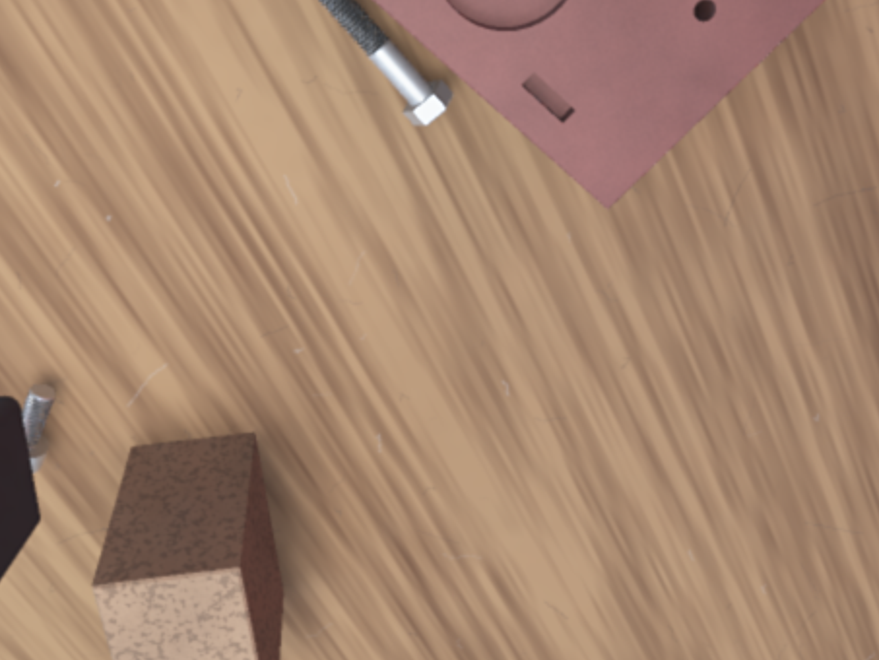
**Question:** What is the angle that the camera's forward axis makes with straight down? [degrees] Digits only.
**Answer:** 31

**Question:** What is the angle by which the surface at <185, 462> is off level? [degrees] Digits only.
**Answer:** 90

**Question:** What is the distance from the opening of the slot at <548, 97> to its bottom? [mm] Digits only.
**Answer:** 4

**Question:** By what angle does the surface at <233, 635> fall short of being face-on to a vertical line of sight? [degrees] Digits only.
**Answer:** 0

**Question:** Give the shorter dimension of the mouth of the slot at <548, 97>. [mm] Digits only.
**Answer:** 5

